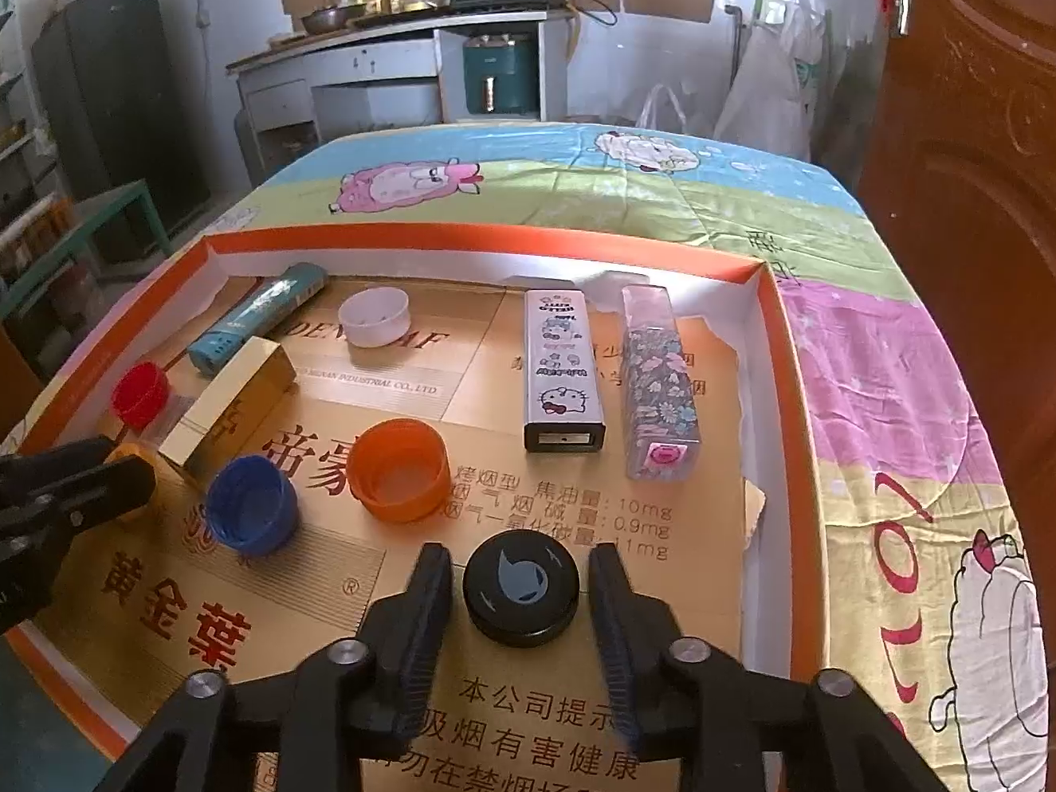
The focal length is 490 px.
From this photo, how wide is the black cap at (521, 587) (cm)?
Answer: It's about 2.8 cm across.
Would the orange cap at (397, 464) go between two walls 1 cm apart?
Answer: no
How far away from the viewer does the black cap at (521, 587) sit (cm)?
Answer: Close to 11.5 cm.
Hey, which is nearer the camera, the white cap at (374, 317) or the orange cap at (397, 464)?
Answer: The orange cap is in front.
